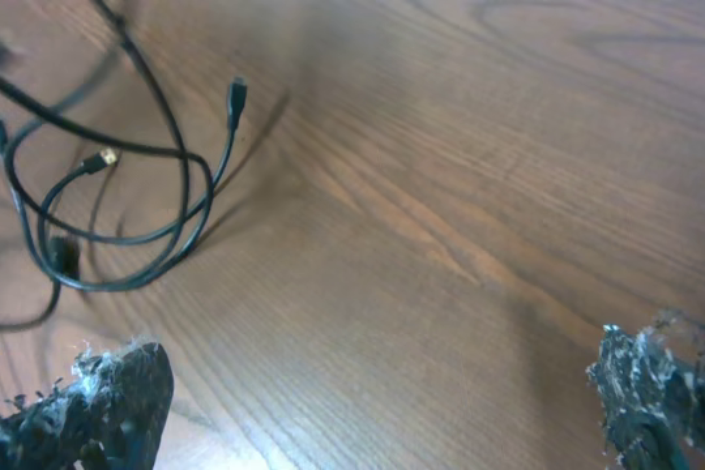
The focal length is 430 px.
lateral offset of the plug seen at <238, 90> from the gripper fingers?
13.8 centimetres left
How much more must the gripper move forward for its fingers to be level with the plug seen at <238, 90>?
approximately 37.4 centimetres
